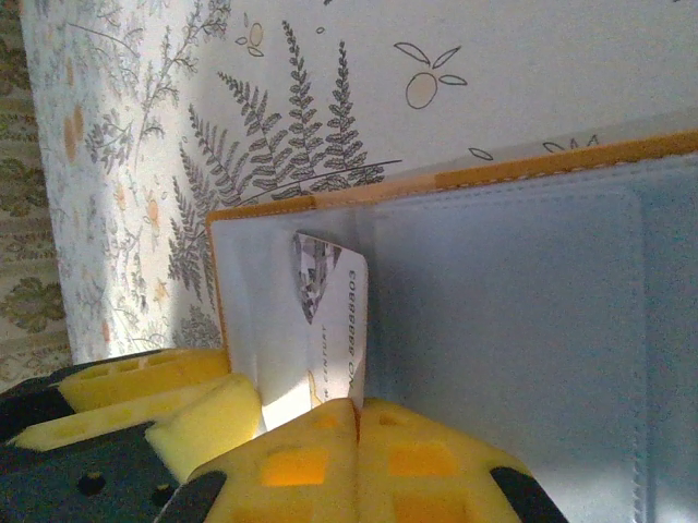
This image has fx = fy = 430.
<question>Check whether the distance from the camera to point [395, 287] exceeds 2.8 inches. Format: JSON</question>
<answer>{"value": true}</answer>
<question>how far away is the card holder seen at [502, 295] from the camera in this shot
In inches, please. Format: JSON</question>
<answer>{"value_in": 3.3}</answer>
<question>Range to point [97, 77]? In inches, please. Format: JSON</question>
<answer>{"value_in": 10.7}</answer>
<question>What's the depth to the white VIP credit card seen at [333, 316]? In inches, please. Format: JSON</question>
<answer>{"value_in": 4.2}</answer>
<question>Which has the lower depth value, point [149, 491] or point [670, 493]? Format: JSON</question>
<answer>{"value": "point [670, 493]"}</answer>
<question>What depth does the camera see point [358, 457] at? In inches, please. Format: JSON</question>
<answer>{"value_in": 2.7}</answer>
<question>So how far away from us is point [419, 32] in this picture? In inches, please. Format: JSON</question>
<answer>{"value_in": 3.7}</answer>
